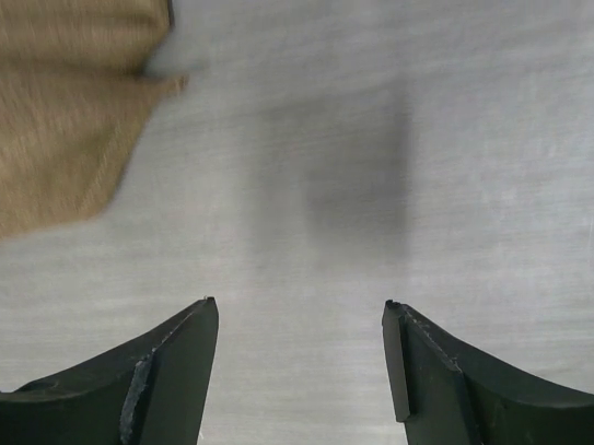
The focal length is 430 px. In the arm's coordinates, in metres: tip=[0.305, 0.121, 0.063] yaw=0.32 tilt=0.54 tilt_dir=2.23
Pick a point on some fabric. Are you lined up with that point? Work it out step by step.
Fabric: at (53, 115)
Going straight down, the gripper lands at: (324, 263)
Offset right in the picture ≈ -0.122 m
Offset up in the picture ≈ 0.063 m
Picture right, in the arm's axes = (cos(yaw), sin(yaw)) = (cos(0.32), sin(0.32)) = (0.949, 0.315)
Picture up, in the arm's axes = (-sin(yaw), cos(yaw)) = (-0.315, 0.949)
Move = offset right × picture right + offset up × picture up = -0.122 × (0.949, 0.315) + 0.063 × (-0.315, 0.949) = (-0.136, 0.021) m
Goal = tip + move = (0.305, 0.121) + (-0.136, 0.021) = (0.169, 0.142) m
Distance to move = √((-0.136)² + 0.021²) = 0.138 m
Lined up (within 0.02 m)? 0.138 ≥ 0.02, so no
